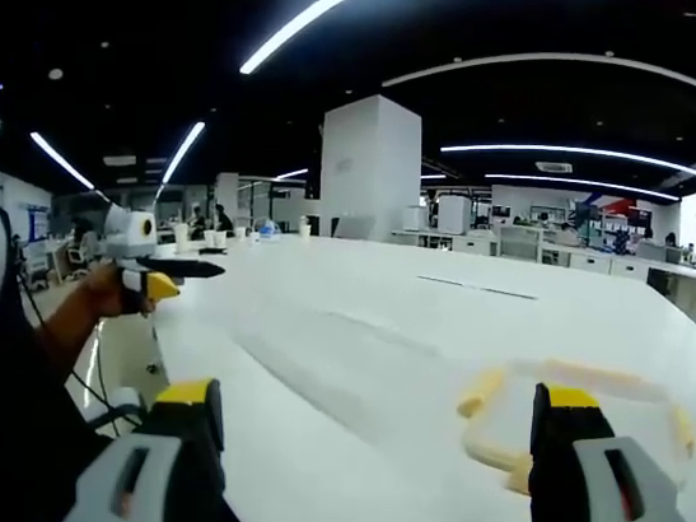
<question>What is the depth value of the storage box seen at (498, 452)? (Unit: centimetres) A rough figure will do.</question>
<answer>~12 cm</answer>
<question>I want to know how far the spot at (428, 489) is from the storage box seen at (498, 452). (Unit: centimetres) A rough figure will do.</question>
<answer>~5 cm</answer>
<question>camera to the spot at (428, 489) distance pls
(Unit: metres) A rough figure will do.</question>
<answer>~0.10 m</answer>
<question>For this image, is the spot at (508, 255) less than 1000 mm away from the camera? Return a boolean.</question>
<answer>false</answer>
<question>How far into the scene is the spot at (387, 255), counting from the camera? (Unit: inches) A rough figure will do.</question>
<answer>~40 in</answer>
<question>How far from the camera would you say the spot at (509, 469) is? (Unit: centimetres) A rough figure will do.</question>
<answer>~10 cm</answer>
